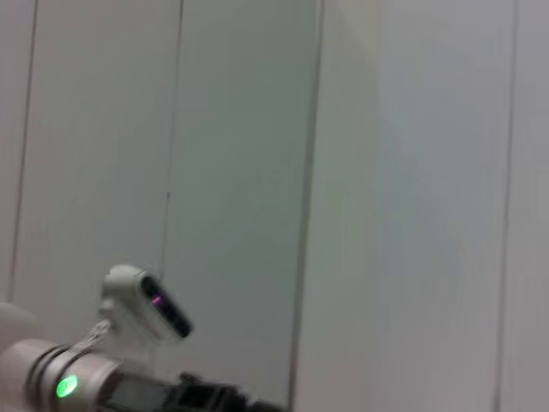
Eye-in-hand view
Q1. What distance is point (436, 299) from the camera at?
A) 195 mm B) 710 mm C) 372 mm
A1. B)

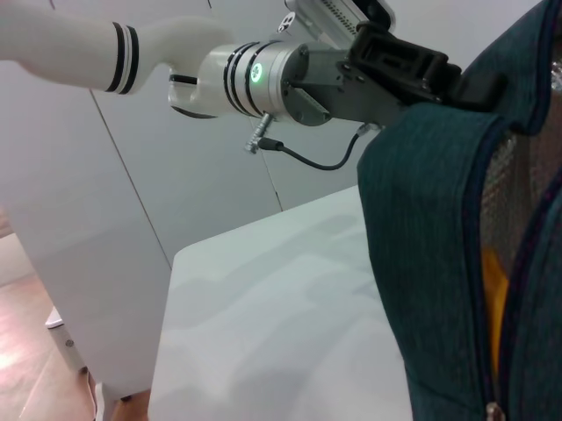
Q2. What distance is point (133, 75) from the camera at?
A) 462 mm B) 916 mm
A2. A)

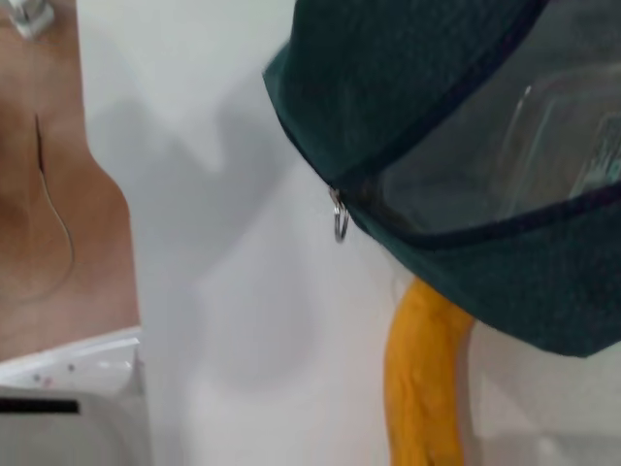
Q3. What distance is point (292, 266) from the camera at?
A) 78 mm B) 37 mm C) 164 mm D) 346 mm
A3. D)

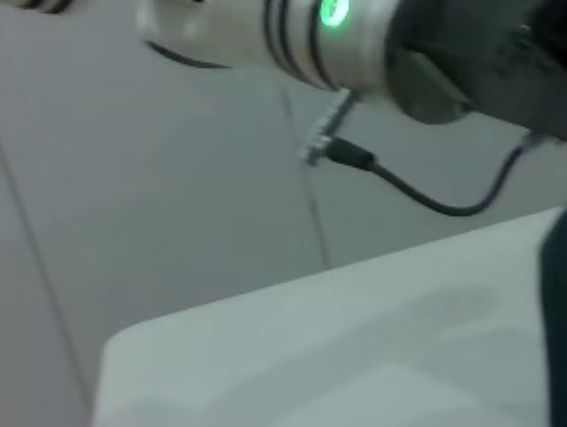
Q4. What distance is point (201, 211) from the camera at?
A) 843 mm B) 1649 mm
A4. B)

